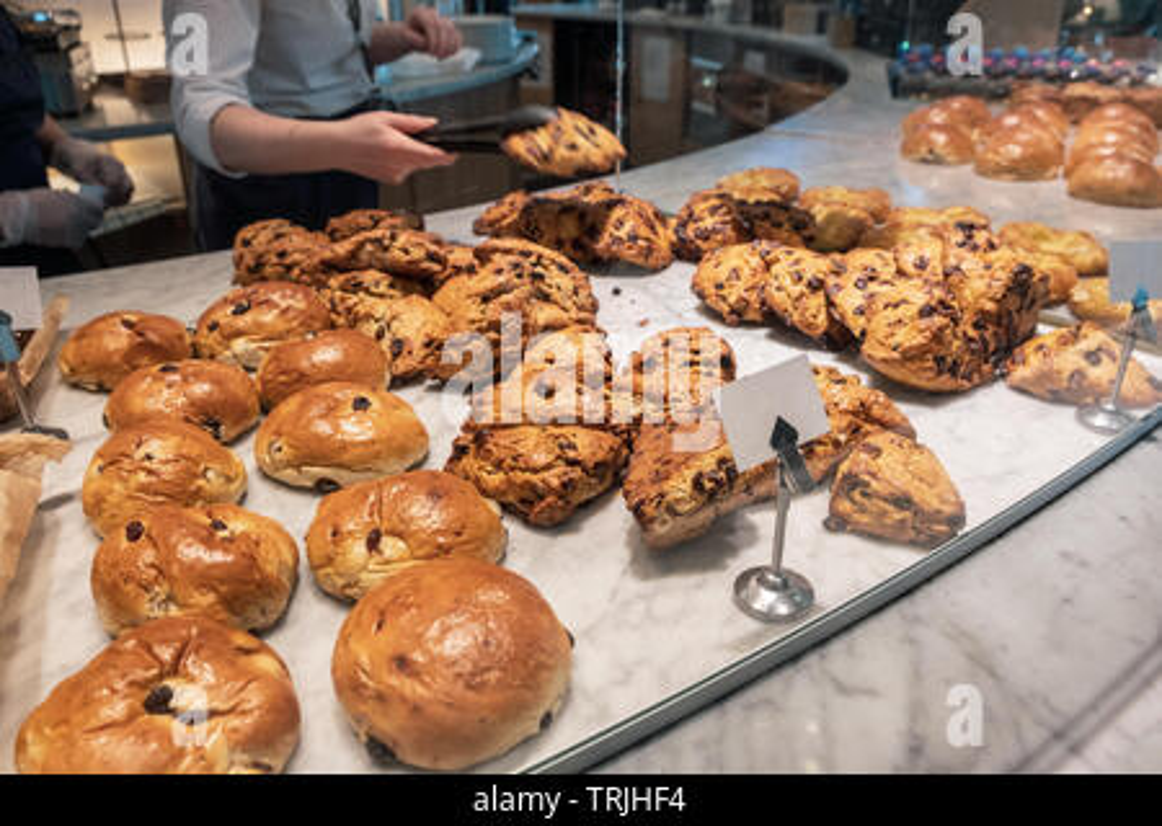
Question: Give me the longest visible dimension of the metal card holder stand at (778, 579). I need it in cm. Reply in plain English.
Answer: Judging from the image, the metal card holder stand at (778, 579) is about 8.4 cm long.

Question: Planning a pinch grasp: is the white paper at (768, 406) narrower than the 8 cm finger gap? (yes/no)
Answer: Yes.

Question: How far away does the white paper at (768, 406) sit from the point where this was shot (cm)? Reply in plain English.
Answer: In this image, the depth of the white paper at (768, 406) is roughly 42.4 cm.

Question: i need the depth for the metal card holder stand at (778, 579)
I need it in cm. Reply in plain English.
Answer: The depth of the metal card holder stand at (778, 579) is 45.4 cm.

